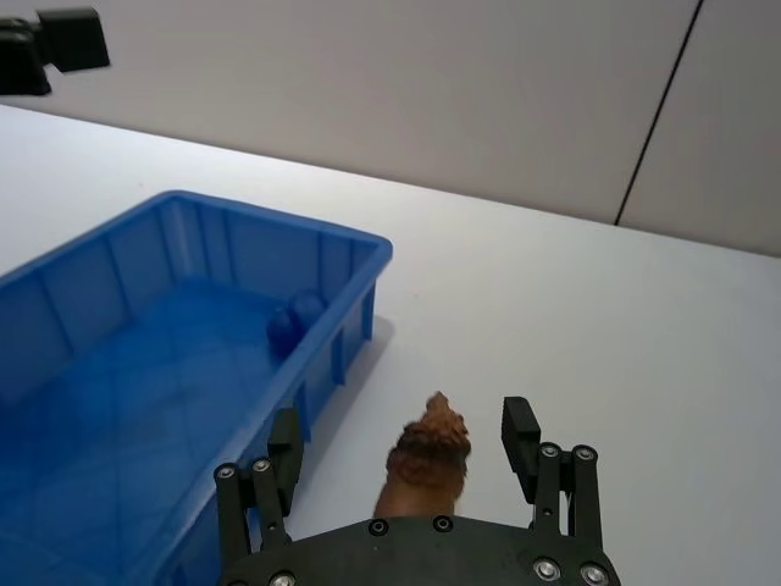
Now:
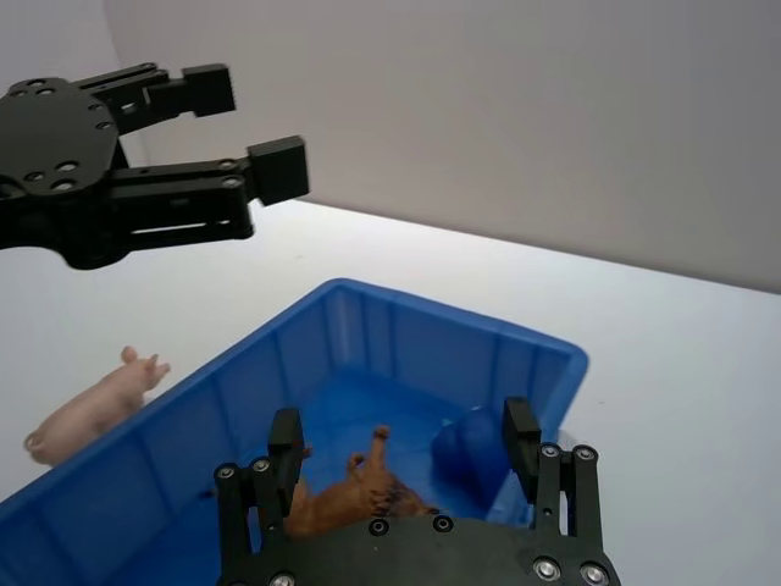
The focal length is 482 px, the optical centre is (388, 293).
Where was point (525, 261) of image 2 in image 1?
[362, 189]
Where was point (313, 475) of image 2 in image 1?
[154, 367]
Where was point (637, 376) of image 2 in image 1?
[446, 275]
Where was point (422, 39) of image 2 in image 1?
out of view
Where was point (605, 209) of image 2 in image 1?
[429, 141]
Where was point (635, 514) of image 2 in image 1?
[432, 370]
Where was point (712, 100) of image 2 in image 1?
[506, 45]
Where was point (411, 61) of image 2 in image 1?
out of view
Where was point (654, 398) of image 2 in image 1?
[458, 290]
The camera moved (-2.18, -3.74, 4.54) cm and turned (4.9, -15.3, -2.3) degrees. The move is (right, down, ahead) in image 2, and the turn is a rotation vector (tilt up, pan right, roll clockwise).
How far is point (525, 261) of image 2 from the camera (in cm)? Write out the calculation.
In image 1: (362, 189)
Lens distortion: small
Corrected for the turn = (362, 189) rotated by (-4.9, 15.3, 2.3) degrees = (495, 231)
Shift in x = 495 − 525 = -30 px
Pixels from centre = 495 − 388 = 107 px
Depth = (focal length × move right − pixels from centre × move ahead) / shift = (482 × (-2.18) − 107 × 4.54) / (-30) = (-1050.76 − 485.78) / (-30) = -1536.54 / (-30) = 51.2 cm
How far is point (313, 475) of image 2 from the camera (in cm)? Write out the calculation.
In image 1: (154, 367)
Lens distortion: small
Corrected for the turn = (154, 367) rotated by (-4.9, 15.3, 2.3) degrees = (292, 395)
Shift in y = 395 − 475 = -80 px
Pixels from centre = 395 − 293 = 102 px
Depth = (focal length × move down − pixels from centre × move ahead) / shift = (482 × (-3.74) − 102 × 4.54) / (-80) = (-1802.68 − 463.08) / (-80) = -2265.76 / (-80) = 28.3 cm
